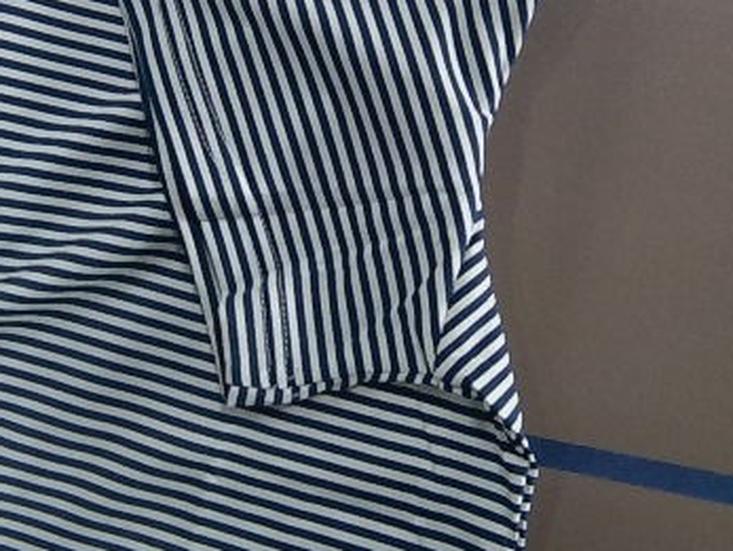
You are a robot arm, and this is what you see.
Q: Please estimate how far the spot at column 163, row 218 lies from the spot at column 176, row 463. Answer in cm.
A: 8.7 cm
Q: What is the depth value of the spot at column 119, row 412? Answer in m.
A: 0.348 m
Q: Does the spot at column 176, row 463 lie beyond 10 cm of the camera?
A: yep
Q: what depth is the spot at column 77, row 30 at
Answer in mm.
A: 357 mm
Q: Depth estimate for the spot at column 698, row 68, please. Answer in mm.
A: 341 mm
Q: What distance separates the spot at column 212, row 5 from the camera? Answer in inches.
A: 13.8 in
